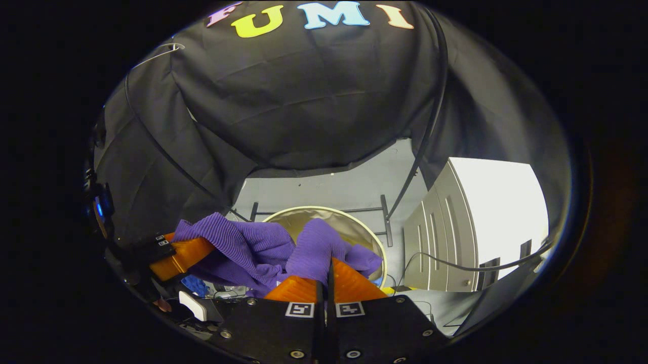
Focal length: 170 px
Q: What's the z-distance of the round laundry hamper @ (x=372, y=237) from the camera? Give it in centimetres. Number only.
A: 32.8
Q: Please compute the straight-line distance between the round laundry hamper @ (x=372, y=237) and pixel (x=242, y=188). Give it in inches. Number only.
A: 44.0
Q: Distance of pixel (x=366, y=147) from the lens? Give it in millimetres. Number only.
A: 1028
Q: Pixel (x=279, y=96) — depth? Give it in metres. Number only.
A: 0.759
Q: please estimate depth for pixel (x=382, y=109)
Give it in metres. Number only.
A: 0.844
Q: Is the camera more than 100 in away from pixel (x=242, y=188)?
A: no
